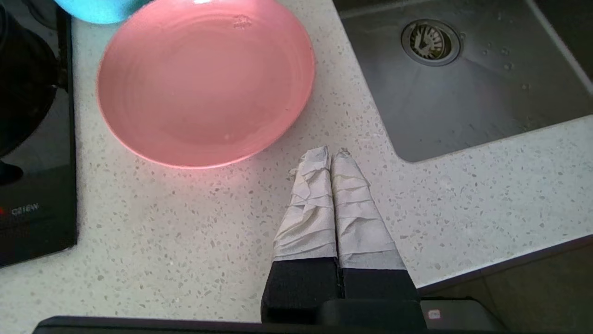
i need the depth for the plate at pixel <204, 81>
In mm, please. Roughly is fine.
Estimated at 294 millimetres.
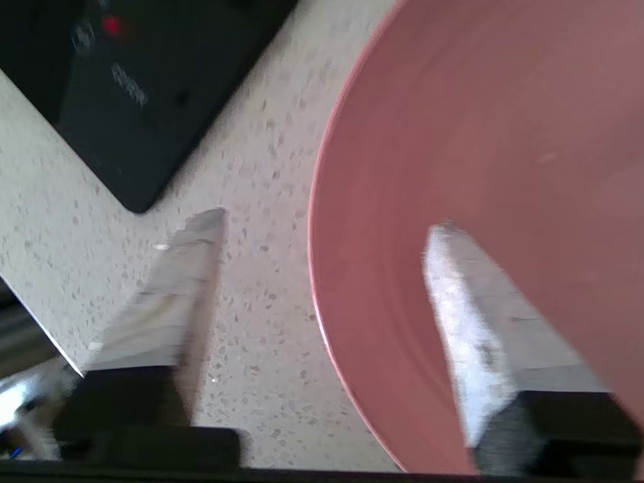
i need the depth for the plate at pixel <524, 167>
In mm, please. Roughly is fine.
Estimated at 136 millimetres.
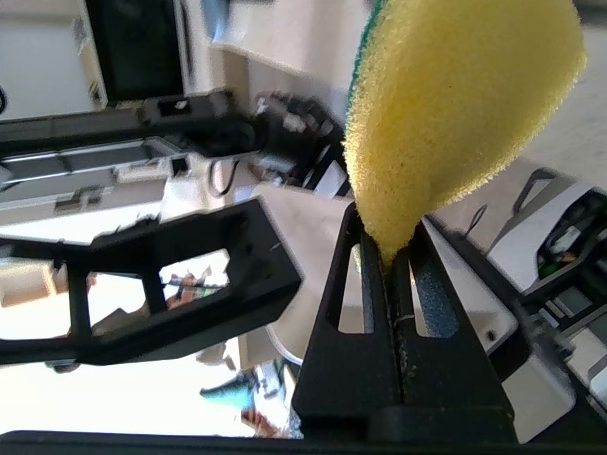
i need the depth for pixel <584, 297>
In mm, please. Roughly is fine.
Estimated at 862 millimetres.
